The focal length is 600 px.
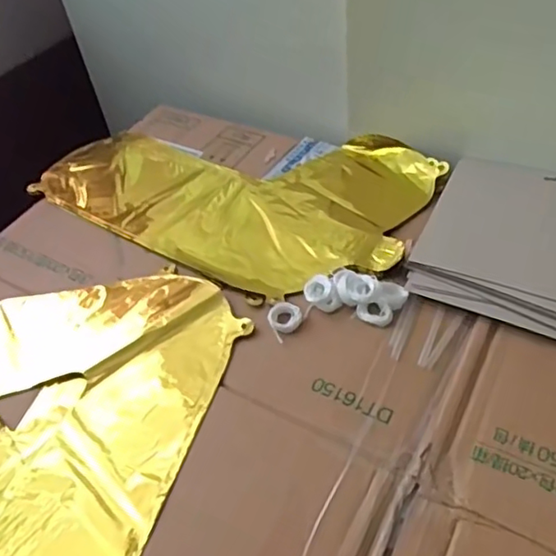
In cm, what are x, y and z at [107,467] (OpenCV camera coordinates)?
(-12.0, 13.3, 42.8)

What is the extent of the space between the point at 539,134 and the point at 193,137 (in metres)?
0.417

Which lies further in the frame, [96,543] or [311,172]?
[311,172]

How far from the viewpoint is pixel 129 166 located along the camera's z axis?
0.694 meters

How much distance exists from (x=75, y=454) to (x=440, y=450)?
0.845ft

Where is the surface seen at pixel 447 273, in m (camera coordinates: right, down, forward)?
(0.144, -0.004, 0.511)

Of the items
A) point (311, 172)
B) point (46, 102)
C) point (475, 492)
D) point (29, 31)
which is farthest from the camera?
point (29, 31)

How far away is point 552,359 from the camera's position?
458 millimetres

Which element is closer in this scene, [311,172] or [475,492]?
[475,492]

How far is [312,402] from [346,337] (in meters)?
0.066

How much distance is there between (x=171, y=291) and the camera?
536mm

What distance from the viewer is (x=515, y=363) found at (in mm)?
459

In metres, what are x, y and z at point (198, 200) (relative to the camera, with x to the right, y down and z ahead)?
(-0.084, -0.081, 0.631)

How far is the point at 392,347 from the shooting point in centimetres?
47.7

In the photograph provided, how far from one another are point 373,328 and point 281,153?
0.908 feet

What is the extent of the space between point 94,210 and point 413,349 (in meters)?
0.365

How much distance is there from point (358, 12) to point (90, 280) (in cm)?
38.9

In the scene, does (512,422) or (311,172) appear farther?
(311,172)

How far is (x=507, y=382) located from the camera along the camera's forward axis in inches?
17.65

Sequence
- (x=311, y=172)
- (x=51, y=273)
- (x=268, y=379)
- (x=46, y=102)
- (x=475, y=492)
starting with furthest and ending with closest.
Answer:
(x=46, y=102), (x=311, y=172), (x=51, y=273), (x=268, y=379), (x=475, y=492)

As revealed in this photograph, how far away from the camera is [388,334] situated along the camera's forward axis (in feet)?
1.589

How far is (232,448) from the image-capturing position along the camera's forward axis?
0.432 m

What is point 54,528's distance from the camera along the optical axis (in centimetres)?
40.7
